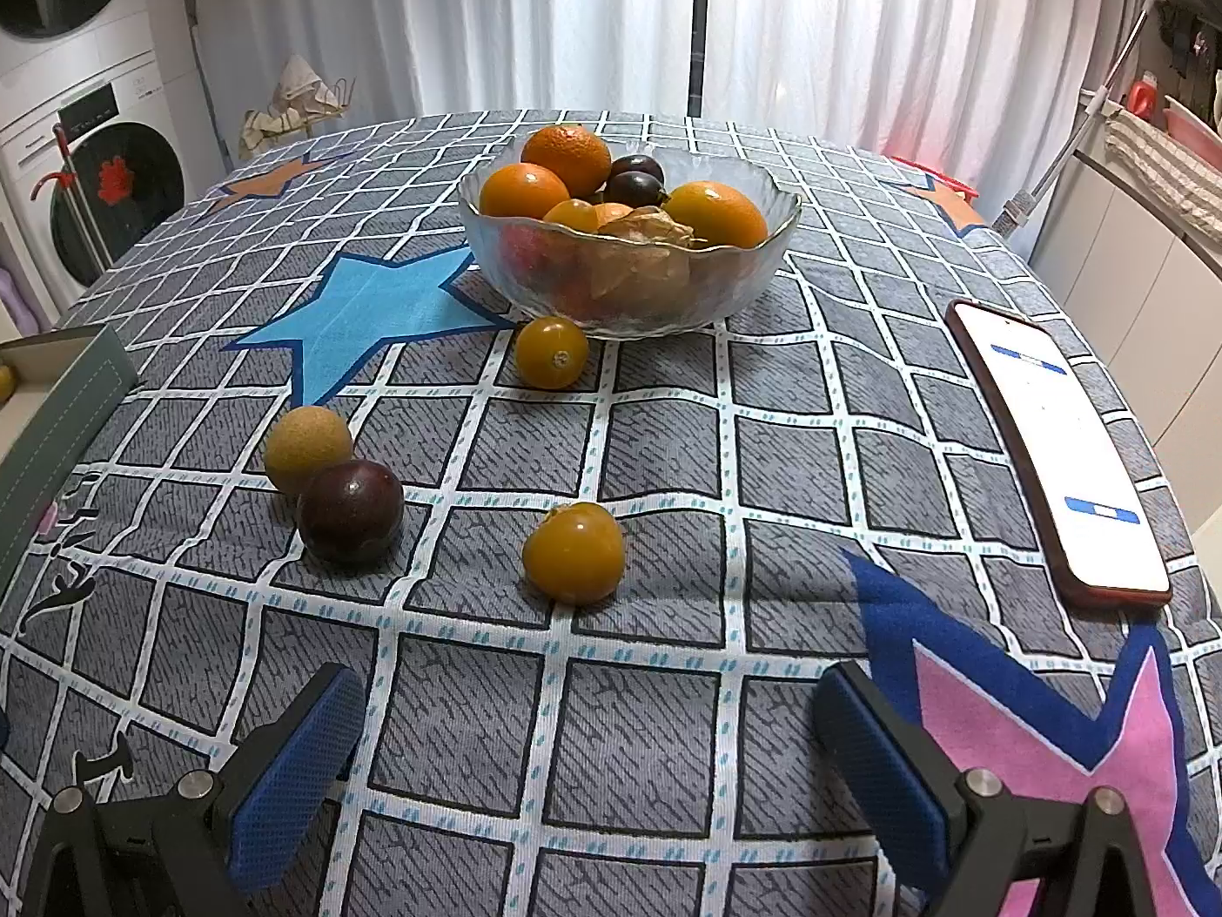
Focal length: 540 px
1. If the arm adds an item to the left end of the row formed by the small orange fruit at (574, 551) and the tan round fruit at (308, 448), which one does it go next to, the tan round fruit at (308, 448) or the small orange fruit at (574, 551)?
the tan round fruit
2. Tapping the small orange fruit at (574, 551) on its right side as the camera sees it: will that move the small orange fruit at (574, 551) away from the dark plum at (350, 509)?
no
